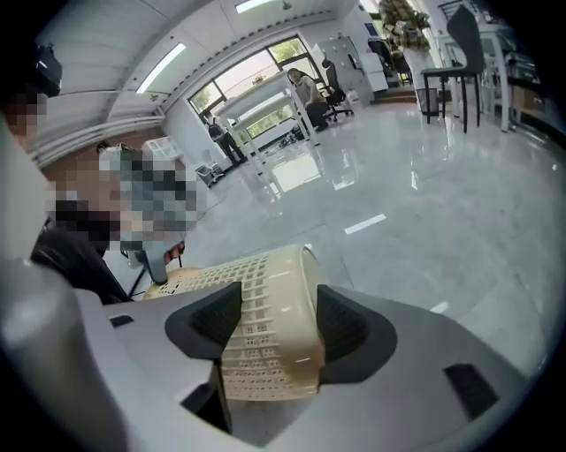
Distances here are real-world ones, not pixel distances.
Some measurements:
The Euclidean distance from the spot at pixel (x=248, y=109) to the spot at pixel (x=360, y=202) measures 171 cm.
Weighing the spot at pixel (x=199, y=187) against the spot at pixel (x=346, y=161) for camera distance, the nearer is the spot at pixel (x=346, y=161).
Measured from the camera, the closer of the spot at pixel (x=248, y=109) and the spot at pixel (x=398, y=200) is the spot at pixel (x=398, y=200).
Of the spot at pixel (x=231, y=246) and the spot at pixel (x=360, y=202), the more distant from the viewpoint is the spot at pixel (x=231, y=246).
